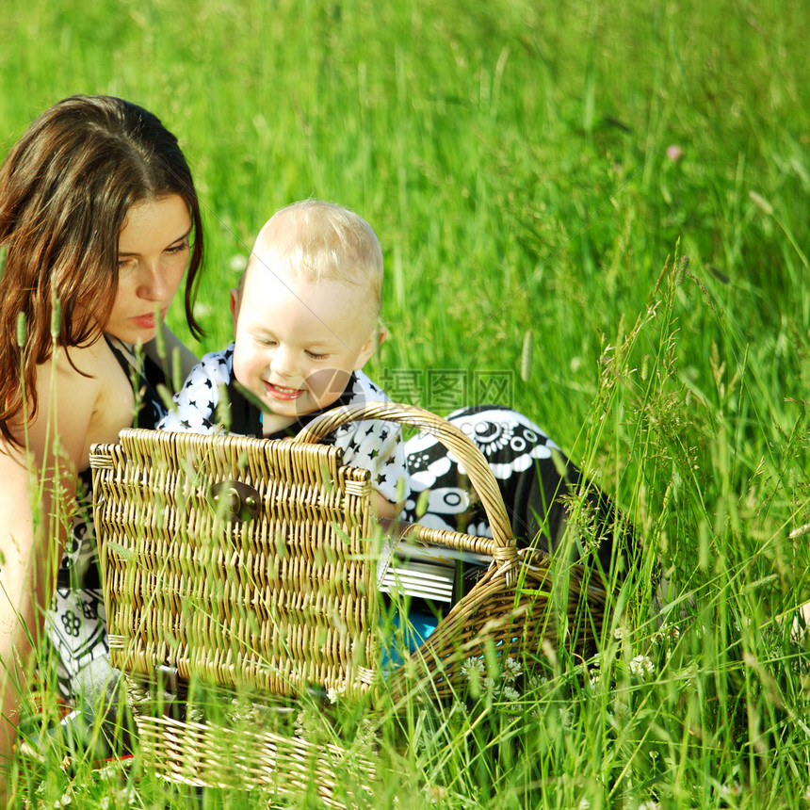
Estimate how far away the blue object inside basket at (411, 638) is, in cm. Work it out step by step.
Endpoints: (390, 608), (390, 671)
Real size ≈ 5.5 cm
Size in pixels = 671 - 608 = 63 px
Focal length ≈ 5630 px
Depth = focal length × real size / size in pixels = 5630 × 5.5 / 63 = 491.5 cm
